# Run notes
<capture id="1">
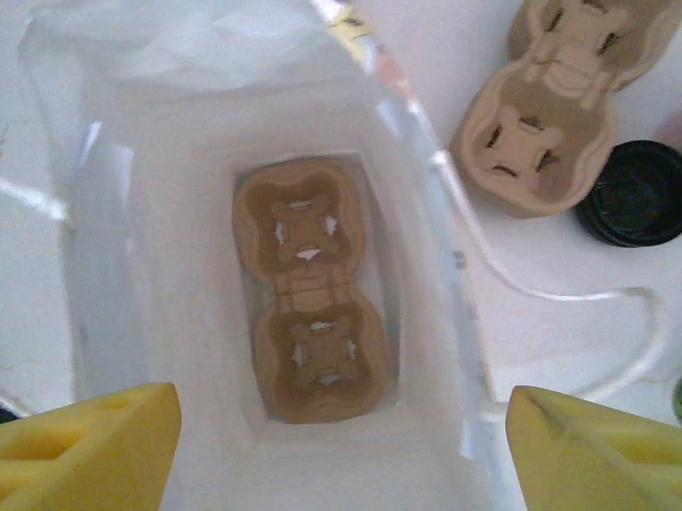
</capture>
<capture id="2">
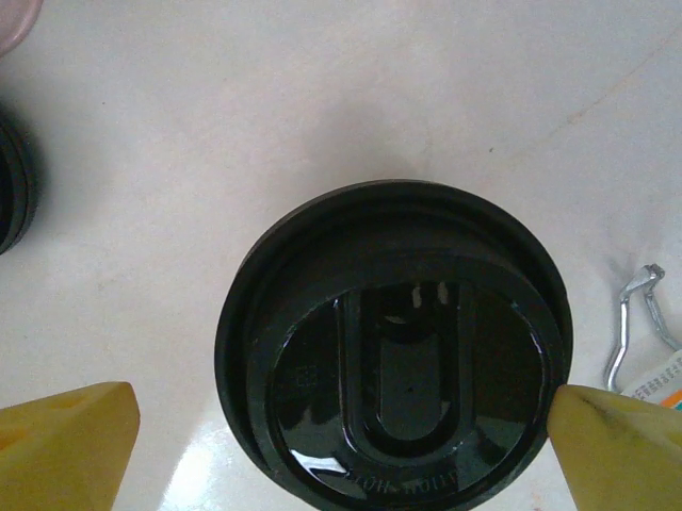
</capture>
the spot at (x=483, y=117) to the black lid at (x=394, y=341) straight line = 134 millimeters
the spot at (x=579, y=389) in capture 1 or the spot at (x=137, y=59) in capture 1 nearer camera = The spot at (x=137, y=59) in capture 1
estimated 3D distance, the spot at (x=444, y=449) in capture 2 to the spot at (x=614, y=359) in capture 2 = 166 millimeters
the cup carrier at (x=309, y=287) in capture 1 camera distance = 350 millimeters
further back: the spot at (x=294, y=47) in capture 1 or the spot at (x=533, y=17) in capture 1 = The spot at (x=533, y=17) in capture 1
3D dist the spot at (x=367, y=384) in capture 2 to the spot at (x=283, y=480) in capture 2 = 36 millimeters
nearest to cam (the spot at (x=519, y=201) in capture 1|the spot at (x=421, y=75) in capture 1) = The spot at (x=519, y=201) in capture 1
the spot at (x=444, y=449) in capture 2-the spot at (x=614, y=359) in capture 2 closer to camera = The spot at (x=444, y=449) in capture 2
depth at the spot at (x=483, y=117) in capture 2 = 190 millimeters
